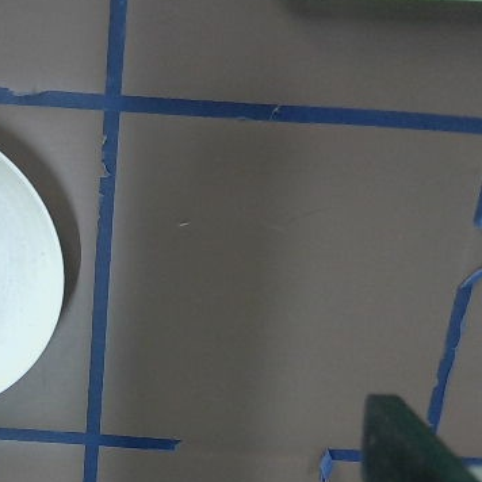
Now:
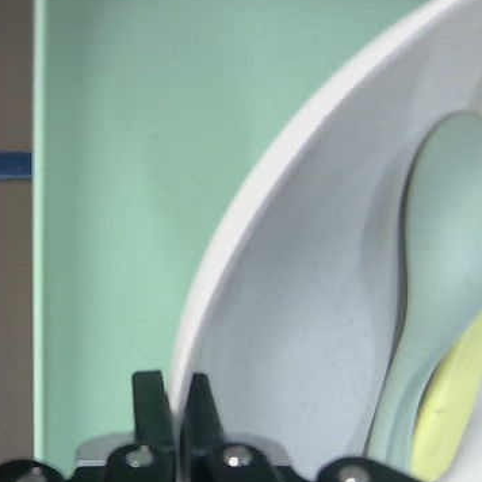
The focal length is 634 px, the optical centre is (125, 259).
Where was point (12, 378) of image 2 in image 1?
out of view
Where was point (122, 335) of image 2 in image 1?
out of view
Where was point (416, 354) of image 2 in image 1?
out of view
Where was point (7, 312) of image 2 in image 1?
out of view
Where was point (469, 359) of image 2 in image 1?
out of view
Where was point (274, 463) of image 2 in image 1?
on the gripper
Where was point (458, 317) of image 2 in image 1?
out of view
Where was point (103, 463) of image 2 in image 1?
on the gripper
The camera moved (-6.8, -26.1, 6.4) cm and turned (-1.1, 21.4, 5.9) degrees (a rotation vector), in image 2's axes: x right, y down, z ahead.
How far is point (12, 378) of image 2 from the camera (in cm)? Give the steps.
Same point in image 1: out of view, so can't triangulate
Depth by eye ≈ 25.7 cm
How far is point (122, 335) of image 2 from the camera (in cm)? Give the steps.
Same point in image 1: out of view, so can't triangulate
Depth by eye ≈ 26.4 cm
